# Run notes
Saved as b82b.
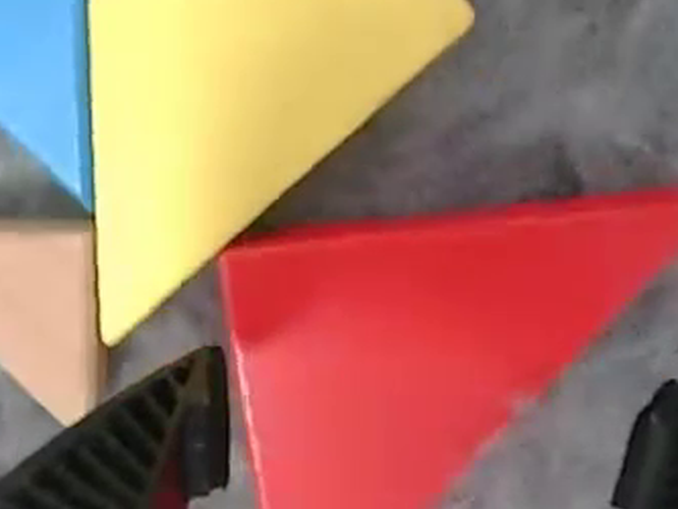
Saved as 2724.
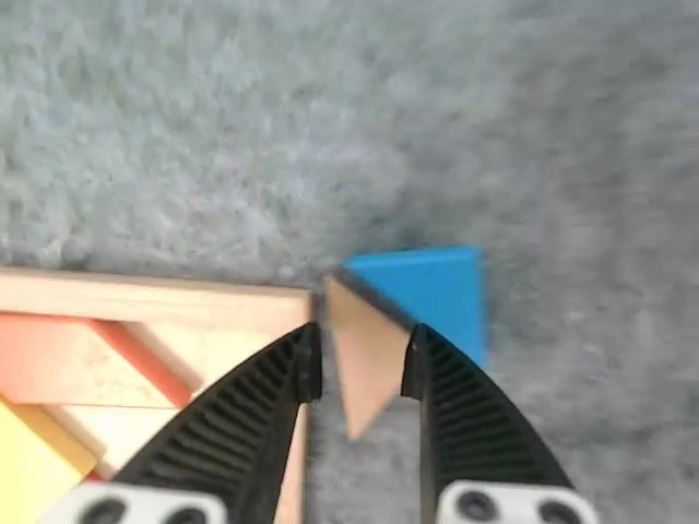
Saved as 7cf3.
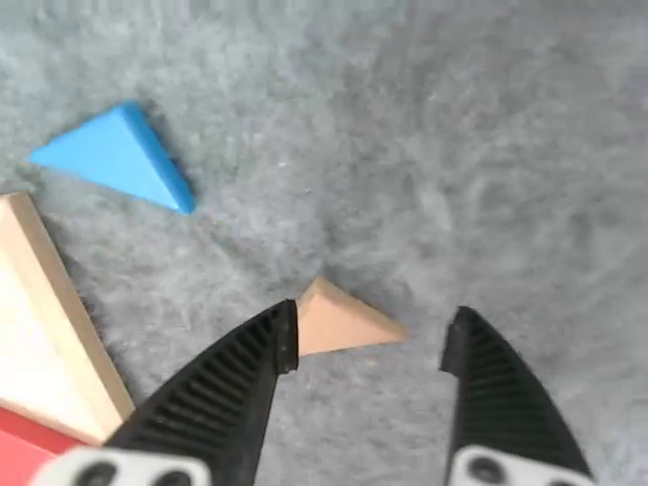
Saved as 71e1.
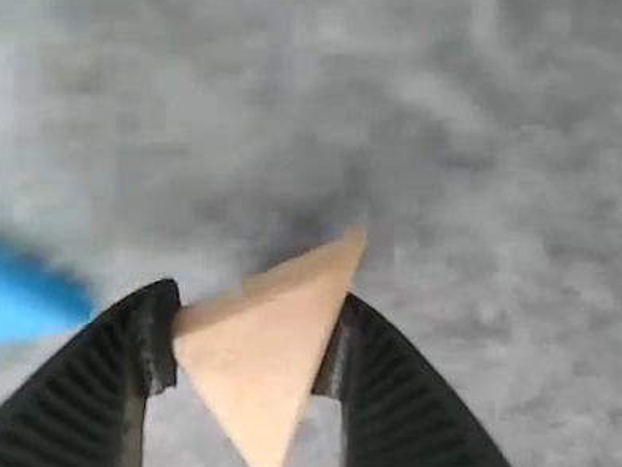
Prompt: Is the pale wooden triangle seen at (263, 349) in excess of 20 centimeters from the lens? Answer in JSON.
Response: {"result": false}

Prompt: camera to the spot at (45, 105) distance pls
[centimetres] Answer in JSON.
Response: {"result_cm": 12.3}

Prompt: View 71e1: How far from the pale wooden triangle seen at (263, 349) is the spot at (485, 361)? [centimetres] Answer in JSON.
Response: {"result_cm": 5.1}

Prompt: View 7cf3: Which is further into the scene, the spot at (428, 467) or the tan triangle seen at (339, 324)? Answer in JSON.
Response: {"result": "spot at (428, 467)"}

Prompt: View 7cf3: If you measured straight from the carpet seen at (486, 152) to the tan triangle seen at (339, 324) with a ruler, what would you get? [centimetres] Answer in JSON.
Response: {"result_cm": 6.8}

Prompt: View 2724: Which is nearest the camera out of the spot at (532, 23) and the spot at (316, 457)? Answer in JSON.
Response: {"result": "spot at (532, 23)"}

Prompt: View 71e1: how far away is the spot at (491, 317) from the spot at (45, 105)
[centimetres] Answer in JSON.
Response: {"result_cm": 9.1}

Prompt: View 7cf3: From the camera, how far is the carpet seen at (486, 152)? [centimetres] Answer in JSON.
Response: {"result_cm": 13.3}

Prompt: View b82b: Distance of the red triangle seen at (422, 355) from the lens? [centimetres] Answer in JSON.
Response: {"result_cm": 13.1}

